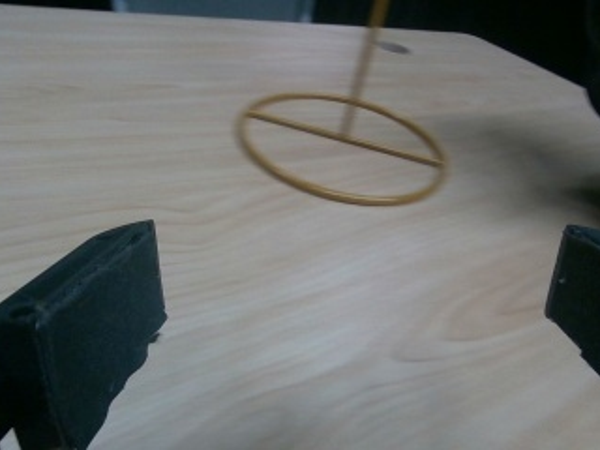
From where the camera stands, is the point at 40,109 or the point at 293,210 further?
the point at 40,109

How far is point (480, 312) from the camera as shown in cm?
19.9

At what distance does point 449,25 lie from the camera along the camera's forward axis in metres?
1.530

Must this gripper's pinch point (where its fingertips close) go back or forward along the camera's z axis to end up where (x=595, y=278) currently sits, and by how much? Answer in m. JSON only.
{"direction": "back", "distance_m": 0.037}

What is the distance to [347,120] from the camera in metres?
0.299

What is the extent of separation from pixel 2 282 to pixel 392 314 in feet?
0.547

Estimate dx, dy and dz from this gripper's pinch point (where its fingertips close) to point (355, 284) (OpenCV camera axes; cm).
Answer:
(1.3, 2.2, 8.7)

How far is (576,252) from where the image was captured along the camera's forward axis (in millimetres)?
80

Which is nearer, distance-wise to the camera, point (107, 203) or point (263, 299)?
point (263, 299)

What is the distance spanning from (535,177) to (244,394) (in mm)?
294

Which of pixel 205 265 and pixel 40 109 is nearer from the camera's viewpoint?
pixel 205 265

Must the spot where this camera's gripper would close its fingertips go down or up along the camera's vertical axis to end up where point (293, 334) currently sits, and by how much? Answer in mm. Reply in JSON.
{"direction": "down", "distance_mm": 39}

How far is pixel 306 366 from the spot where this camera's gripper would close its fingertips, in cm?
7.0

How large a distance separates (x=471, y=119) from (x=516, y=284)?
0.231 metres

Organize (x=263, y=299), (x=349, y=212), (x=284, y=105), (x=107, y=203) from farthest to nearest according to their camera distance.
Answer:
(x=284, y=105) > (x=349, y=212) > (x=107, y=203) > (x=263, y=299)

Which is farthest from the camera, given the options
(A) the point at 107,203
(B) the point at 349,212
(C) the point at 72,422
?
(B) the point at 349,212

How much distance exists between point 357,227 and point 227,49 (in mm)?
289

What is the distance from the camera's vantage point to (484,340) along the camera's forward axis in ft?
0.608

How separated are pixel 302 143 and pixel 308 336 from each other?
165mm

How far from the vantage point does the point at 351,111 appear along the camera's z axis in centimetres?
29.5

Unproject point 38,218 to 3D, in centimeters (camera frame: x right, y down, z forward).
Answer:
(-12.6, -0.3, 20.1)

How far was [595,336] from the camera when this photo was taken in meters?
0.077

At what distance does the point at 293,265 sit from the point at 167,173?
100mm

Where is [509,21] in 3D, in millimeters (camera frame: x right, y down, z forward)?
(717, -698, 1357)

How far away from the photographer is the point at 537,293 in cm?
21.6

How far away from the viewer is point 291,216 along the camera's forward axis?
233mm

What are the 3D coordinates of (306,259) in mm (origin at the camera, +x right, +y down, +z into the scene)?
(4, 18, 208)
